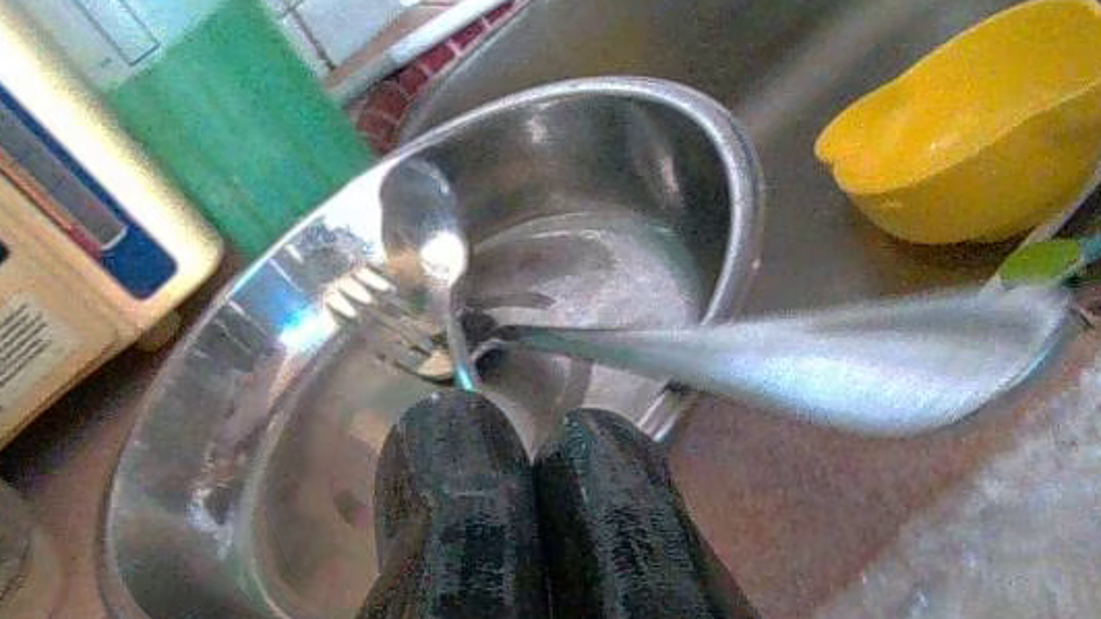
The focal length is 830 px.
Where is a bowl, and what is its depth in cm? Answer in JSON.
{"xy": [605, 191], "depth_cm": 20.1}
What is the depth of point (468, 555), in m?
0.067
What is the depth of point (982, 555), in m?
0.104
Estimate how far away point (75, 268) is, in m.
0.263
